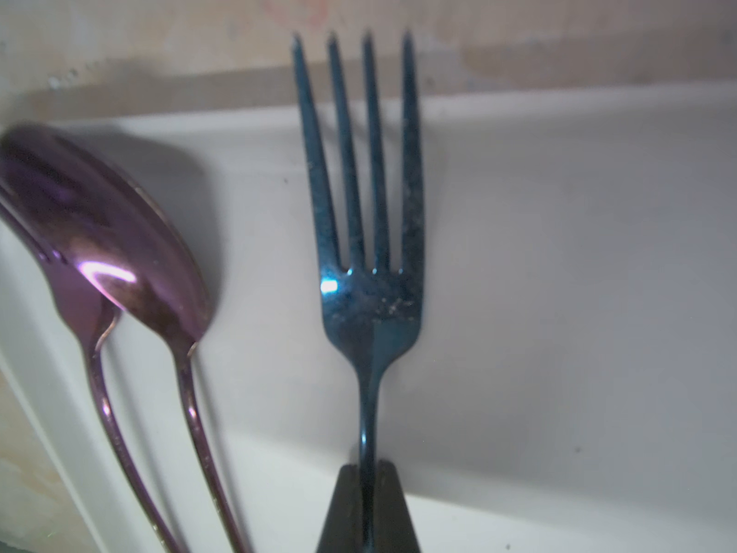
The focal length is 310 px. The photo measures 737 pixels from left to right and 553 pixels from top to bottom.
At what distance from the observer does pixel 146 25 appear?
0.067 meters

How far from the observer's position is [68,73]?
7.5cm

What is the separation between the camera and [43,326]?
4.29 inches

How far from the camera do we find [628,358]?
2.50 inches

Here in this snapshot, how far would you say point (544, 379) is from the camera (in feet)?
0.224

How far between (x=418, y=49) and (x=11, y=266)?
137 millimetres

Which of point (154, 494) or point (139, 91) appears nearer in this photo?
point (139, 91)

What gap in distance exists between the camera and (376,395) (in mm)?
73

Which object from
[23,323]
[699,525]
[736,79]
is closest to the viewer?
[736,79]

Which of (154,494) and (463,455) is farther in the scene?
(154,494)

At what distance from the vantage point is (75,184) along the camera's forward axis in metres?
0.069

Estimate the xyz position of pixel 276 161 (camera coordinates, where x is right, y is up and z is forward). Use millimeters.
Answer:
(-20, 23, 67)

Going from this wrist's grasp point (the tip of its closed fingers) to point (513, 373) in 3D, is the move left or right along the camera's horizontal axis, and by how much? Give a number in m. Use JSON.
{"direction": "right", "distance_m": 0.031}

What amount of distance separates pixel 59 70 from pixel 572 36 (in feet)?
0.360

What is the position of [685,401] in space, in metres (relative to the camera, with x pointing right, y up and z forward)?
(0.067, -0.025, 0.064)

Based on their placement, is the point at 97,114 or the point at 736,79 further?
the point at 97,114

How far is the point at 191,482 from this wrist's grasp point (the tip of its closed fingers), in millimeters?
74

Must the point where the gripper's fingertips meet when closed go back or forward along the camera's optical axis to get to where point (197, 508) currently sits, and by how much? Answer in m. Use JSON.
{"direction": "forward", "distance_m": 0.027}

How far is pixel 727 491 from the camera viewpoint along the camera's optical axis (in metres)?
0.067

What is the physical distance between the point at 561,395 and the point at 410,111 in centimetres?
6.5

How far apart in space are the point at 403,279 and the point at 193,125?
0.056m

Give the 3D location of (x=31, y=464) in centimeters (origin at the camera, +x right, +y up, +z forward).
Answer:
(-16.5, -8.6, 15.3)

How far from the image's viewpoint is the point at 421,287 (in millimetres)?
65

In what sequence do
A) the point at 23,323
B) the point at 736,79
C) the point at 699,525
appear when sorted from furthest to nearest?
the point at 23,323 → the point at 699,525 → the point at 736,79

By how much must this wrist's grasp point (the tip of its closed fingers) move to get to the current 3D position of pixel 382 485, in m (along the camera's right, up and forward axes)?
(0.001, 0.004, -0.018)

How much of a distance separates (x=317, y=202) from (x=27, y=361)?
13.8 cm
